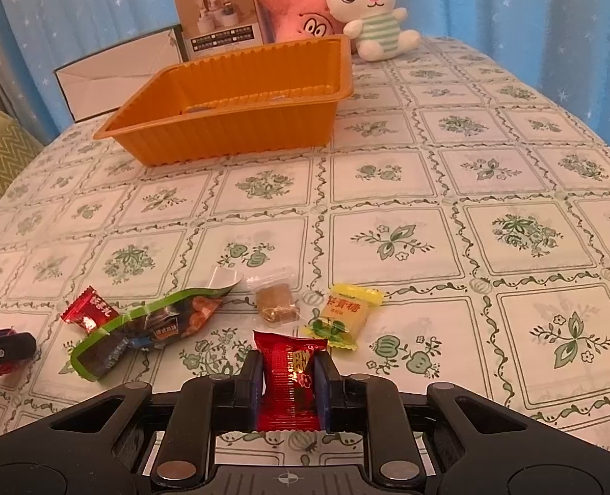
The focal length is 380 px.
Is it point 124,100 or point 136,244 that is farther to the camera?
point 124,100

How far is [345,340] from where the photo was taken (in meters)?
0.20

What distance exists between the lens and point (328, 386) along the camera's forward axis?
0.326 ft

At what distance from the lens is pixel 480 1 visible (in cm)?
65.6

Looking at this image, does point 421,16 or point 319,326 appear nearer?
point 319,326

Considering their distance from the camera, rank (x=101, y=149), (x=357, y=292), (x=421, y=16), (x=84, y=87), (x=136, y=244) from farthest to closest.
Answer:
(x=421, y=16) > (x=84, y=87) > (x=101, y=149) > (x=136, y=244) > (x=357, y=292)

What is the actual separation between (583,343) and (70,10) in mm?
1408

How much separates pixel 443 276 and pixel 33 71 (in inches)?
60.94

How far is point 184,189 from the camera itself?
1.176 ft

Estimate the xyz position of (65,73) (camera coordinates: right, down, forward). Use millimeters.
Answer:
(-458, -349, 581)

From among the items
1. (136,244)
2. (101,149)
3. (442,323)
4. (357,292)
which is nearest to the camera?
(442,323)

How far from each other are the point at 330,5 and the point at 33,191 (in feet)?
1.77

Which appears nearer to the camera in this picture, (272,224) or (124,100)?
(272,224)

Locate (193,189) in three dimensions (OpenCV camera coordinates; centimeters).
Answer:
(-10.6, -5.6, 35.3)

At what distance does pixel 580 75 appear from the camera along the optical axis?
2.090ft

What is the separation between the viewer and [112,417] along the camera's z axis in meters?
0.07

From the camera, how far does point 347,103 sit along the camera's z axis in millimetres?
443

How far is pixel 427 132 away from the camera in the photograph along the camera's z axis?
369 millimetres

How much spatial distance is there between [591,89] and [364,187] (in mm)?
770

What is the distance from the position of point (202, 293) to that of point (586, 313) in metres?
0.23

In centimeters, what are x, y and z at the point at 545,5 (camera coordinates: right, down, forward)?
(53.9, -54.6, 59.6)

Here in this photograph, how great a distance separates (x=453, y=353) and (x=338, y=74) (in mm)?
391

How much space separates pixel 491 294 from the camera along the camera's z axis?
20.9 cm
